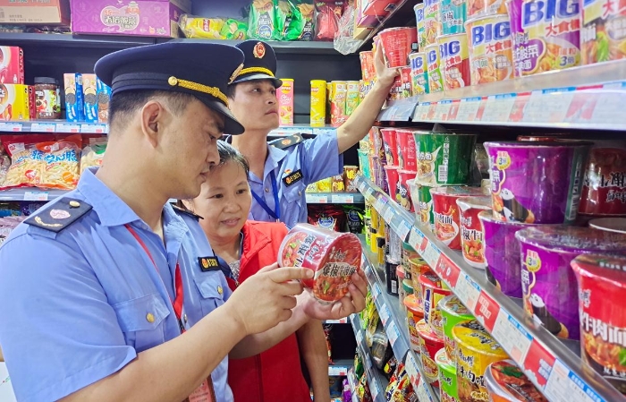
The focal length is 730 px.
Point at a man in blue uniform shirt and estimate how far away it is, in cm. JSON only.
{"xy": [294, 157], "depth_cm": 248.0}
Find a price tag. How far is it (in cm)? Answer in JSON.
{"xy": [511, 337], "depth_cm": 106.9}
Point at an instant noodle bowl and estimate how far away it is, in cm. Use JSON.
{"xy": [537, 180], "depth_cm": 112.8}
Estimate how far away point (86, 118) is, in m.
3.054
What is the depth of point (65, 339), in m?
1.152
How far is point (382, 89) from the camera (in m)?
1.976
